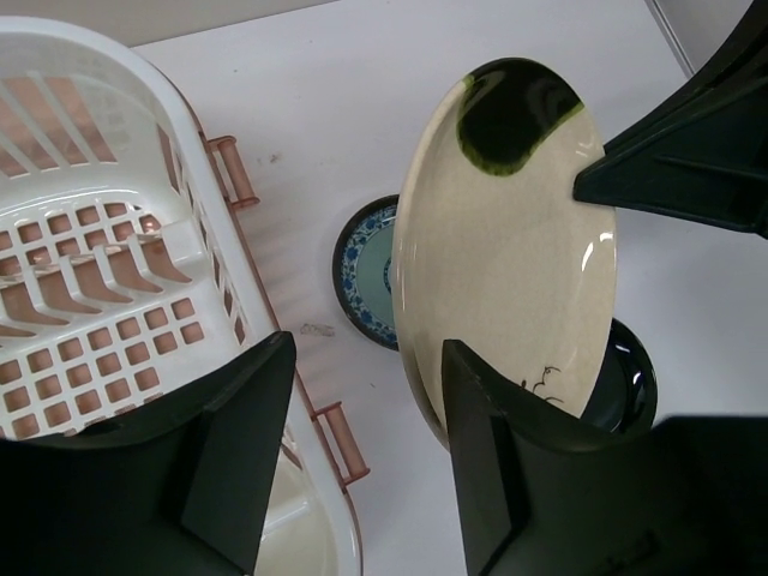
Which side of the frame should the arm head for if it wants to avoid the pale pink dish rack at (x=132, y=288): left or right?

Right

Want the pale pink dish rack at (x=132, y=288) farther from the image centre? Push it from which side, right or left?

Right

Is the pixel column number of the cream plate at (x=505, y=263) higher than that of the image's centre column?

Yes

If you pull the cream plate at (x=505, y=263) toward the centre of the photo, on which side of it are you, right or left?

Left

